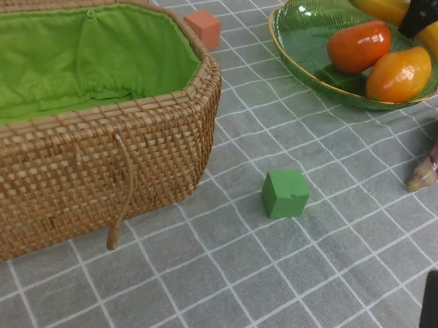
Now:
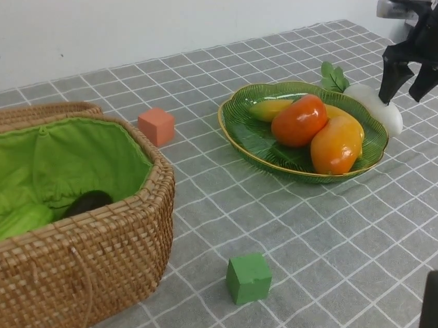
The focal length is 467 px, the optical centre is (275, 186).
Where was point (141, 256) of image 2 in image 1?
[183, 155]
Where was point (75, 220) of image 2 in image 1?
[121, 106]
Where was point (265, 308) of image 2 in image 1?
[298, 225]
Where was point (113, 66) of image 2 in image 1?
out of view
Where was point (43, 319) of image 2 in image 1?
[82, 204]
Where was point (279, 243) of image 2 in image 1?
[318, 165]
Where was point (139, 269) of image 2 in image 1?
[179, 169]
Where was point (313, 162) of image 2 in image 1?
[366, 88]
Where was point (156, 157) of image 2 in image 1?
[205, 54]
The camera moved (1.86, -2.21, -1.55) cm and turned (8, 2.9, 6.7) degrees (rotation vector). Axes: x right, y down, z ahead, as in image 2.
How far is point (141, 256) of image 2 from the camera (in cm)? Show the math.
Match in image 1: (183, 155)
Lens distortion: small
With the camera's turn undone = (183, 155) rotated by (-8, -2.9, -6.7) degrees = (159, 233)
Shift in y = 233 − 256 = -23 px
Pixels from centre = 233 − 186 = 47 px
Depth = (focal length × move down − pixels from centre × move ahead) / shift = (467 × (-2.21) − 47 × (-1.55)) / (-23) = (-1032.07 − (-72.85)) / (-23) = -959.22 / (-23) = 41.7 cm
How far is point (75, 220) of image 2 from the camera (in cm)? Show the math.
Match in image 1: (121, 106)
Lens distortion: small
With the camera's turn undone = (121, 106) rotated by (-8, -2.9, -6.7) degrees = (92, 191)
Shift in y = 191 − 220 = -29 px
Pixels from centre = 191 − 186 = 5 px
Depth = (focal length × move down − pixels from centre × move ahead) / shift = (467 × (-2.21) − 5 × (-1.55)) / (-29) = (-1032.07 − (-7.75)) / (-29) = -1024.32 / (-29) = 35.3 cm
